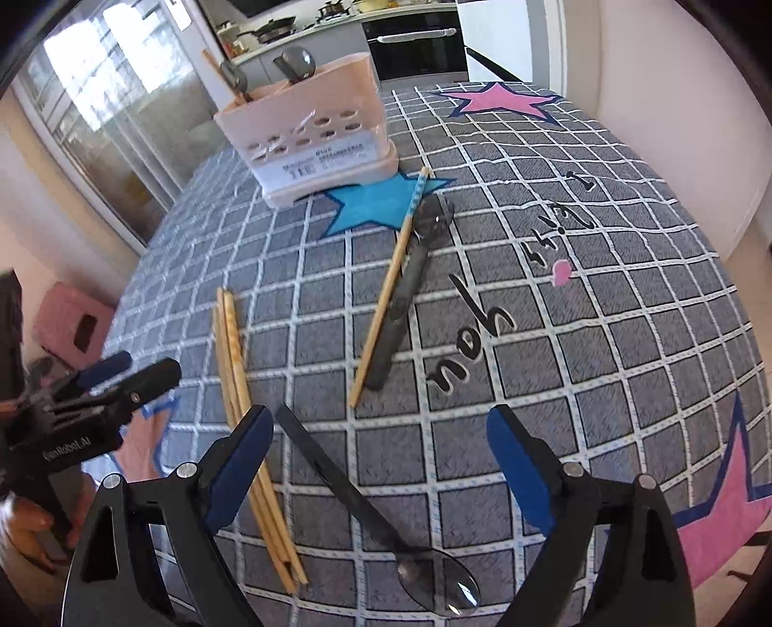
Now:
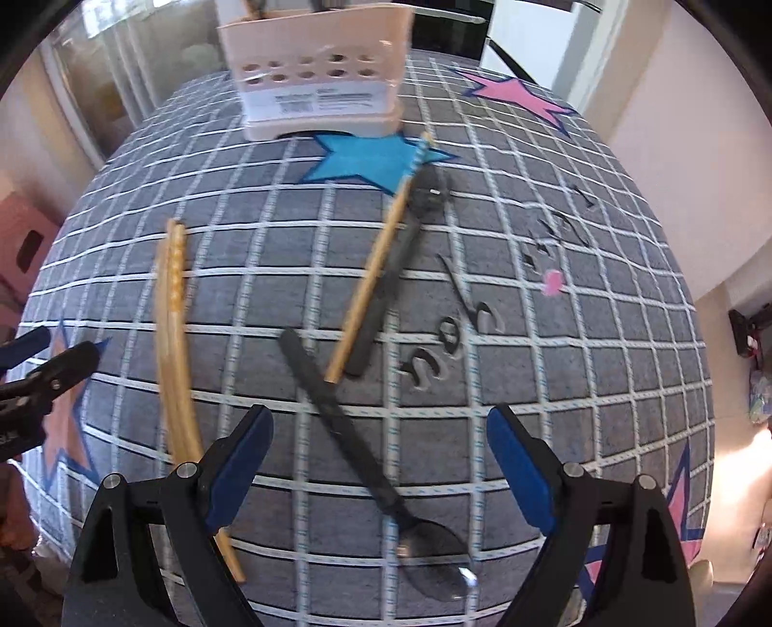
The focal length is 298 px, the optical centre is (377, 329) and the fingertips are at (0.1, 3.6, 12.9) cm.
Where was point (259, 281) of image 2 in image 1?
[303, 328]
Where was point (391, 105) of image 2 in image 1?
[384, 148]
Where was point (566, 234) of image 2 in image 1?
[567, 222]
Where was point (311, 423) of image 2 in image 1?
[358, 436]
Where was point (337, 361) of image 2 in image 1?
[358, 383]
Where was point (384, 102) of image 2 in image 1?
[375, 148]
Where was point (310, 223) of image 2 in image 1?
[337, 271]
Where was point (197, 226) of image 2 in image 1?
[242, 292]
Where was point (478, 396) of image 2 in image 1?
[502, 390]
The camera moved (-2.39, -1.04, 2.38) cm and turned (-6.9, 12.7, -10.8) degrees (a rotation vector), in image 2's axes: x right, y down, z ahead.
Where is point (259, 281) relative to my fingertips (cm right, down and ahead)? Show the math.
Match in image 1: (303, 328)
Lens distortion: too large to triangulate
Depth by eye ≈ 16.7 cm
Right of the camera ≈ -7.1 cm
Down from the camera ≈ -2.9 cm
From the fingertips = (right, down, depth) − fingertips = (-7.1, -2.9, 16.7) − (0.1, 3.6, 12.9) = (-7.2, -6.5, 3.8) cm
Between the fingers? no
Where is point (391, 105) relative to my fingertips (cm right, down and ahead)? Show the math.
Match in image 1: (384, 148)
Lens distortion: too large to triangulate
Depth by eye ≈ 21.0 cm
Right of the camera ≈ 1.2 cm
Down from the camera ≈ -20.1 cm
From the fingertips = (right, down, depth) − fingertips = (1.2, -20.1, 21.0) − (0.1, 3.6, 12.9) = (1.1, -23.7, 8.1) cm
Between the fingers? no
